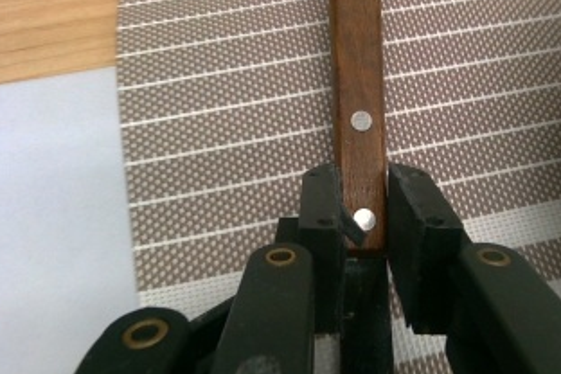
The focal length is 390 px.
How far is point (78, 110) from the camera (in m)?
0.12
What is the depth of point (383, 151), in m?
0.10
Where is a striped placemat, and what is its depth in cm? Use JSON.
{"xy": [223, 67], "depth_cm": 13.1}
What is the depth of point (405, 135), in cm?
12.5
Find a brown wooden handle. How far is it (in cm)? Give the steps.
Location: (356, 15)
Opposite edges: (335, 116), (383, 114)
Span in pixels = √((383 - 335)² + (116 - 114)²) = 48 px
Physical span ≈ 1.3 cm
Depth = focal length · physical span / span in pixels = 390 · 1.3 / 48 = 10.6 cm
